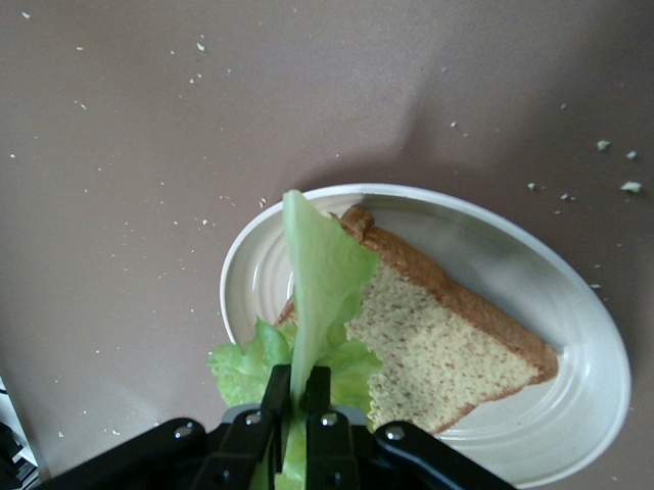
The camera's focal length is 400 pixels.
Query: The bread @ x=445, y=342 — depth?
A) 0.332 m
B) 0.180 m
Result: B
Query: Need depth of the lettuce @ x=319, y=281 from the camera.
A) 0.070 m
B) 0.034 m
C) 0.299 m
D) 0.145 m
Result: D
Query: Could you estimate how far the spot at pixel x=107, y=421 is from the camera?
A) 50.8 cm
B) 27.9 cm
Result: A
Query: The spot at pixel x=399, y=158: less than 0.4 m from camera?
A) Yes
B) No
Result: A
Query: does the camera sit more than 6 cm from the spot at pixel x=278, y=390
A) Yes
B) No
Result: A
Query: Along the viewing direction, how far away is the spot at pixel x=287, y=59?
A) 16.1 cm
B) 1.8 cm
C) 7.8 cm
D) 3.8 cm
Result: A
